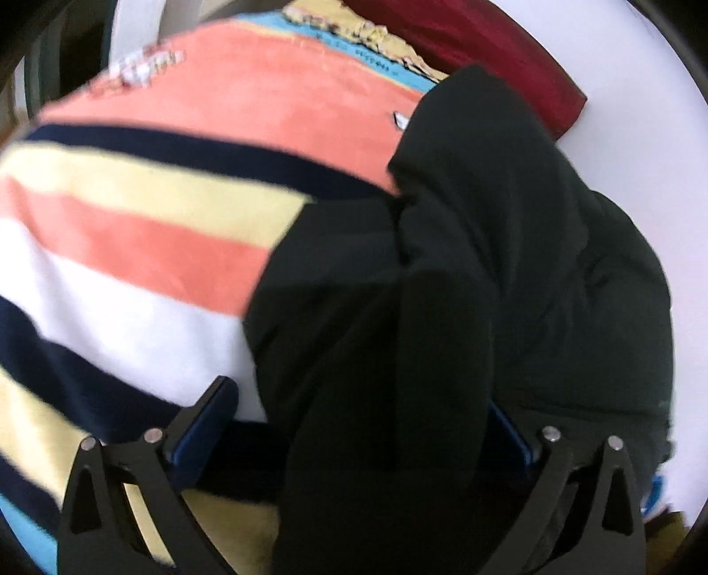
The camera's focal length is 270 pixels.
From the surface at (240, 334), how far is the surface at (360, 164)? Roughly is fine. Write numbers in words.

seventeen centimetres

Measure the surface at (259, 85) to the surface at (167, 350), straight line. Roughly is fine. Write numbers in words.

twenty-nine centimetres

Estimate the camera's range to the surface at (182, 185). Roughly is fine. Write numbers in words.

thirteen centimetres

distance from camera to the surface at (167, 350)? Roughly is fine. Write numbers in words.

nine centimetres

depth from camera for the surface at (360, 164)
Roughly is fine. Write numbers in words.

twenty-one centimetres

Range to the surface at (279, 131)? Roughly is fine. Write numbers in words.

eighteen centimetres

